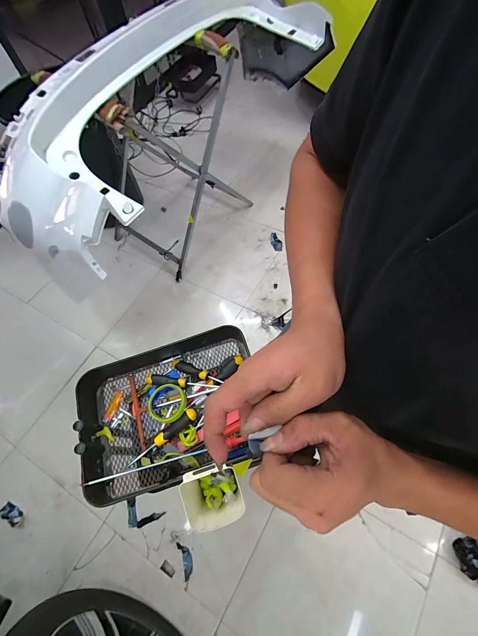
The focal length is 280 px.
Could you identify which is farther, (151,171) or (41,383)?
(151,171)

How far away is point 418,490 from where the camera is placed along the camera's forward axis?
0.22 meters

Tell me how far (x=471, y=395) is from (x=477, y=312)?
56mm

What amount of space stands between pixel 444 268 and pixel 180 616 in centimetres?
146.1

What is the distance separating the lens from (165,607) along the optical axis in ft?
3.32

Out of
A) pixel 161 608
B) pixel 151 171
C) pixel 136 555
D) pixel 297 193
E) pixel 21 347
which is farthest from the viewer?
pixel 151 171

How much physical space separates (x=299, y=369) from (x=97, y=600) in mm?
1265

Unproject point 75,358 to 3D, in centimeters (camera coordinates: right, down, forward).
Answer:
(-103.5, 26.9, 179.2)

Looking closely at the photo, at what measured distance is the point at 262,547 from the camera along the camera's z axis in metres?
1.11

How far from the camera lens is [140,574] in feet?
3.53

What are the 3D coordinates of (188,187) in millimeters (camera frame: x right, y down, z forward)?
(-373, -969, 2181)

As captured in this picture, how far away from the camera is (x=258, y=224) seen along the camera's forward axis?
1896mm

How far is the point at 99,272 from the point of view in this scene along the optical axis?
899 mm

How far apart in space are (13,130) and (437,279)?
1375mm

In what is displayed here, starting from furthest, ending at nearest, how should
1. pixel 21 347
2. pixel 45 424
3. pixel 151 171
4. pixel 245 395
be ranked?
pixel 151 171 > pixel 21 347 > pixel 45 424 > pixel 245 395

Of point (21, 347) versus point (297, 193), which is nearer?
point (297, 193)

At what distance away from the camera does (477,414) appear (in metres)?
0.19

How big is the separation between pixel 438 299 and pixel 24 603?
1.75 meters

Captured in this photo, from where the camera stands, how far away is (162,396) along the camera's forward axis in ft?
2.30

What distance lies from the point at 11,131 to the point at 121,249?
0.89m

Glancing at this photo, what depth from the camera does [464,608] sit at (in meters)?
0.96

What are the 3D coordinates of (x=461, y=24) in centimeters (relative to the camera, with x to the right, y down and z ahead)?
(12.0, -15.7, 15.9)

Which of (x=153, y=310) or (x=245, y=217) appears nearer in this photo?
(x=153, y=310)
